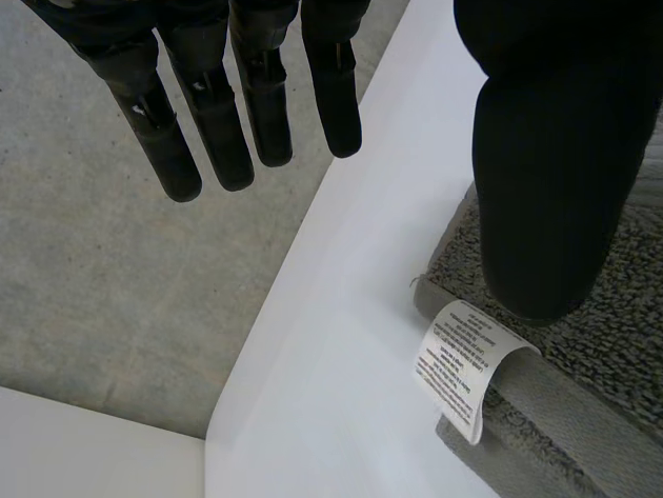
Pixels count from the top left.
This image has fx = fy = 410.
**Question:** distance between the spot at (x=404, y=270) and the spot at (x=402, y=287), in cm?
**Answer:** 1.3 cm.

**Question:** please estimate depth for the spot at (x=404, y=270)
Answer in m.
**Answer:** 0.264 m.

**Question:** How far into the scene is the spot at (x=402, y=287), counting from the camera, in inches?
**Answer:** 10.1 in.

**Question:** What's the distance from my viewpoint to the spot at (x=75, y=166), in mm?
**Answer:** 491 mm.

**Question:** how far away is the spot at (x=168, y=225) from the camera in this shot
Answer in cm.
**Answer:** 53.1 cm.

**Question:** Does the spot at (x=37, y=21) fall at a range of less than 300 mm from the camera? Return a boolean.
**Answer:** False

